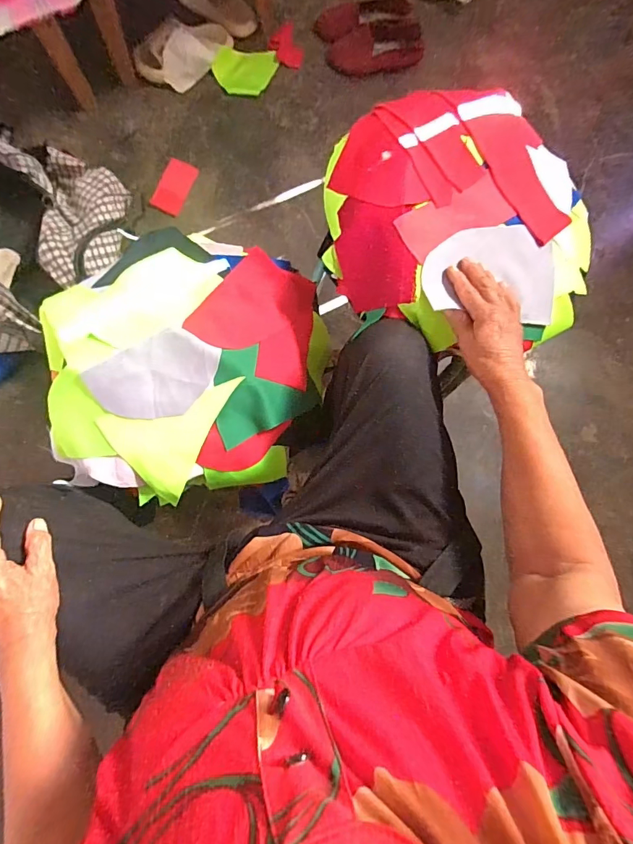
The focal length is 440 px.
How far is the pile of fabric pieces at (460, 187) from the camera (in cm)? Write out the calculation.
Edge pixels: (324, 217), (589, 217)
Real span ≈ 33.9 cm
Span in the image = 589 - 324 = 265 px
Distance from the camera = focal length · real span / span in the image = 440 · 33.9 / 265 = 56.3 cm
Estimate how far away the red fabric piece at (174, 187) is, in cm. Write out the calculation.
Edge pixels: (186, 162), (162, 212)
Real span ≈ 12.8 cm
Span in the image = √((186 - 162)² + (212 - 162)²) = 55 px
Distance from the camera = focal length · real span / span in the image = 440 · 12.8 / 55 = 102.4 cm
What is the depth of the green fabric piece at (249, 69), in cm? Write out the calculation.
Edge pixels: (210, 67), (279, 66)
Real span ≈ 16.4 cm
Span in the image = √((279 - 210)² + (67 - 66)²) = 69 px
Distance from the camera = focal length · real span / span in the image = 440 · 16.4 / 69 = 104.6 cm
